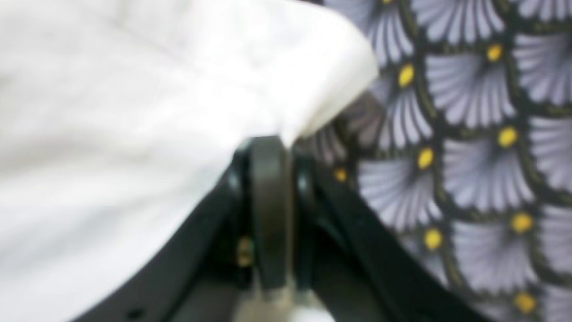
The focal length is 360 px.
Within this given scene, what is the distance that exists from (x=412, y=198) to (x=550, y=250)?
0.162ft

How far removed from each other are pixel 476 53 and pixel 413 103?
0.96 inches

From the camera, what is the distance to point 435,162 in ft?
0.382

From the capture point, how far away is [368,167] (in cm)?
11.7

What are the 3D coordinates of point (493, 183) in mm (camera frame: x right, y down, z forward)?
(67, 7, 116)

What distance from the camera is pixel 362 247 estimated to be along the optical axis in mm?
73

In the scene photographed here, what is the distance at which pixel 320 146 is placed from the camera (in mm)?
114

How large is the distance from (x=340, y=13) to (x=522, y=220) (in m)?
0.088

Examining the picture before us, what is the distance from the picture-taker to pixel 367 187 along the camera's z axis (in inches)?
4.61

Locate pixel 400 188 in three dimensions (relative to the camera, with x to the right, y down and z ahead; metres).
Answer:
(0.037, 0.009, 0.117)

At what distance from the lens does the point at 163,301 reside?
5.9 centimetres

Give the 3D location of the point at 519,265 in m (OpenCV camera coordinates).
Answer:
(0.077, 0.035, 0.117)

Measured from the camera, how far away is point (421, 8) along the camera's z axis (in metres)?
0.116

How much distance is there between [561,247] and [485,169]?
3.7 cm

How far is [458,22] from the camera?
0.115m

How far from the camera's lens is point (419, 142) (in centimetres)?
11.6

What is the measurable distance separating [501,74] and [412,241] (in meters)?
0.059

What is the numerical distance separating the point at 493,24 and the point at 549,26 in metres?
0.017
